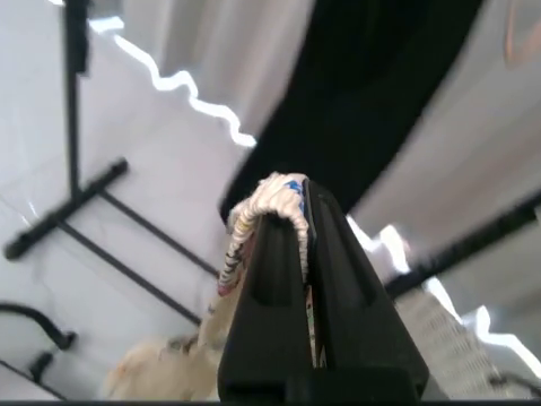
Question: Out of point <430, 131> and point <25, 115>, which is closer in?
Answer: Looks like point <430, 131>.

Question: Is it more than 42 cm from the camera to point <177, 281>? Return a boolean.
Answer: true

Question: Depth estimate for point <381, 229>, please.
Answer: 111.7 cm, roughly.

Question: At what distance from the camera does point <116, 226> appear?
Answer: Its depth is about 104.1 cm.

